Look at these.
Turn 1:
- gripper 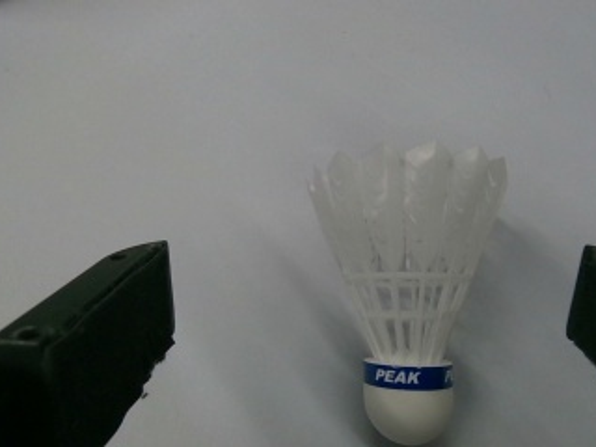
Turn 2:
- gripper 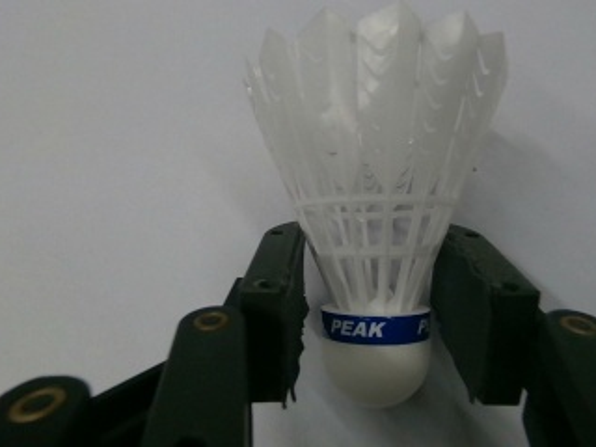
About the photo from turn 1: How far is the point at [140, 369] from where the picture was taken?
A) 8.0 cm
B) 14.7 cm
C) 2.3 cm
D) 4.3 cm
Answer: A) 8.0 cm
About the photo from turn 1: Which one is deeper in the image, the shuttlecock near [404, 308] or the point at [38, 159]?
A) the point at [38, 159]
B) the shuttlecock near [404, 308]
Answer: A) the point at [38, 159]
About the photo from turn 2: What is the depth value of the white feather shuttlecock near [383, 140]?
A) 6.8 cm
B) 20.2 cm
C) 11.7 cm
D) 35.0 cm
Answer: A) 6.8 cm
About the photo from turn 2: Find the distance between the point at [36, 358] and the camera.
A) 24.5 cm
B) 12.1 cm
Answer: B) 12.1 cm
